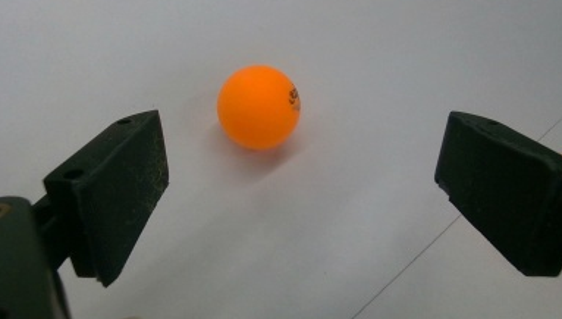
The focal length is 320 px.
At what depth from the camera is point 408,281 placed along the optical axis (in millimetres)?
147

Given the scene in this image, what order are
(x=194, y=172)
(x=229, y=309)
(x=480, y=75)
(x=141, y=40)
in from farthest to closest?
(x=480, y=75) → (x=141, y=40) → (x=194, y=172) → (x=229, y=309)

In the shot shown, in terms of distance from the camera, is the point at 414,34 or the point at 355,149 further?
the point at 414,34

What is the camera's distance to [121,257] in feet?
0.245

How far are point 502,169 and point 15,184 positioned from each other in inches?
7.37

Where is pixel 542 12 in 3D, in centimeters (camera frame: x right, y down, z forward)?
(21.4, -12.0, 25.7)

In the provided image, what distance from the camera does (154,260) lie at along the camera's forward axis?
0.137 meters

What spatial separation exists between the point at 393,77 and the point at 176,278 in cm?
16.9

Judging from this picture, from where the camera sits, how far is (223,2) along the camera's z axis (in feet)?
0.698

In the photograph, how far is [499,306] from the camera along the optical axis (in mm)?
147

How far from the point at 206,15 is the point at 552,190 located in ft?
0.665

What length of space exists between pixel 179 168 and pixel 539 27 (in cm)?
29.0

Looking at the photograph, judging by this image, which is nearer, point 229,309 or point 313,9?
point 229,309

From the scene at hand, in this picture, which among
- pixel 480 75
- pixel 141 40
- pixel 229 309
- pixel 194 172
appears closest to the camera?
pixel 229 309

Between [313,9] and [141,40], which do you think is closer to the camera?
[141,40]

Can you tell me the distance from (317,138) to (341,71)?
53 mm

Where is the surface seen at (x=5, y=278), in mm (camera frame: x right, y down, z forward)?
(-41, 18, 47)

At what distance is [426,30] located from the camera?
8.92 inches

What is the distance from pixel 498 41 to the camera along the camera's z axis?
0.760 feet

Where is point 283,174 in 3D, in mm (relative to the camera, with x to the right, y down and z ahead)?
(2, 7, 163)

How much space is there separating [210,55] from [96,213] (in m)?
0.146

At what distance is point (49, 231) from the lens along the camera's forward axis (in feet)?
0.204

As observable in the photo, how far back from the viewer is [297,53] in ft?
0.657
